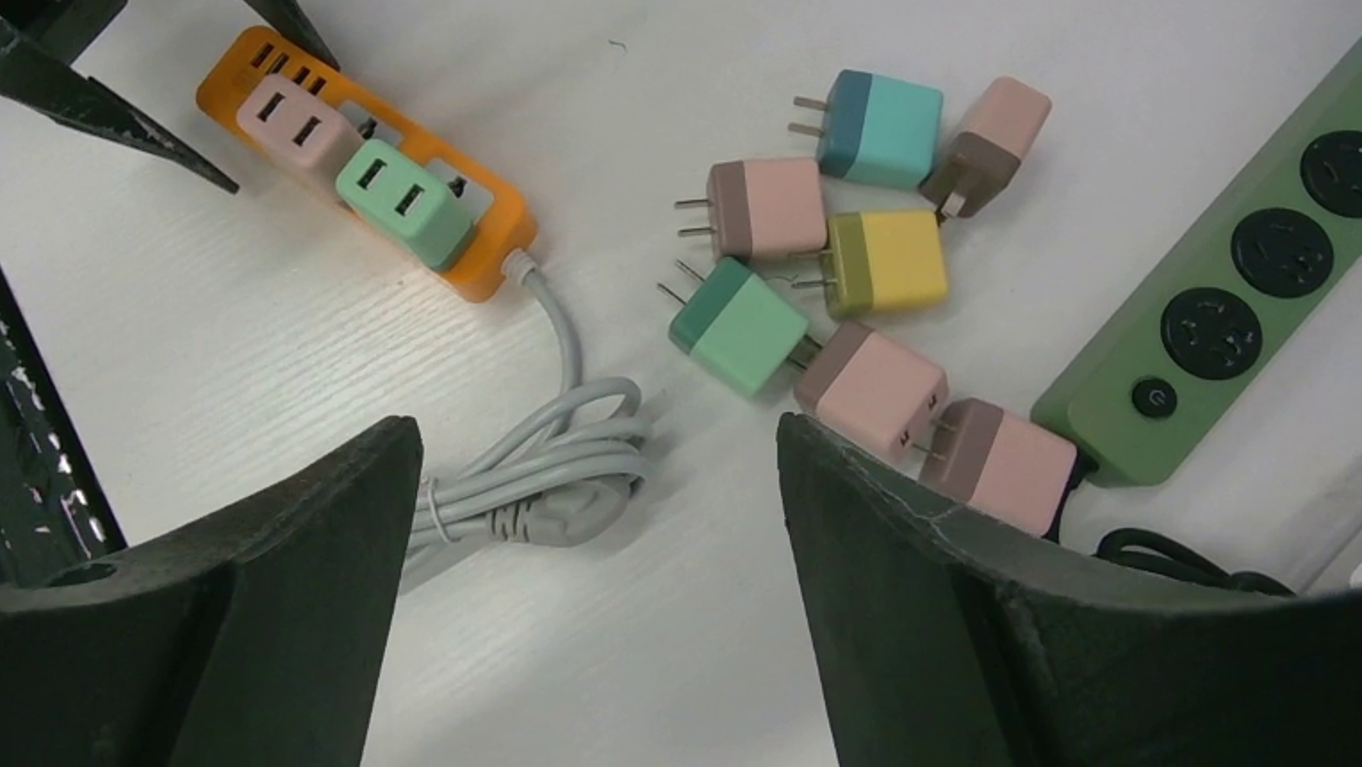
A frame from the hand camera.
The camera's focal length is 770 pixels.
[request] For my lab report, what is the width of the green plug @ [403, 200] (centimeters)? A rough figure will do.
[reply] The green plug @ [403, 200] is approximately 3 cm in width.
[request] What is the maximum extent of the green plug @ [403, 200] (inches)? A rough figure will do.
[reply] The estimated length of the green plug @ [403, 200] is 2 in.
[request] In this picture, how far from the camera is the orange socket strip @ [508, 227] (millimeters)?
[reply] Along the camera's viewing axis, the orange socket strip @ [508, 227] is 316 mm out.
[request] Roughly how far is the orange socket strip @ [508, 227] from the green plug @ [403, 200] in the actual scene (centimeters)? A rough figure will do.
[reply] From the orange socket strip @ [508, 227] to the green plug @ [403, 200] it is 5 cm.
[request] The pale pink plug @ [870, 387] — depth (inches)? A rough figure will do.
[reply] Relative to the camera, the pale pink plug @ [870, 387] sits at a depth of 12 in.
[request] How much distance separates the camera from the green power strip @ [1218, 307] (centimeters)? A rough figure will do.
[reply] The distance from the camera to the green power strip @ [1218, 307] is 30 cm.
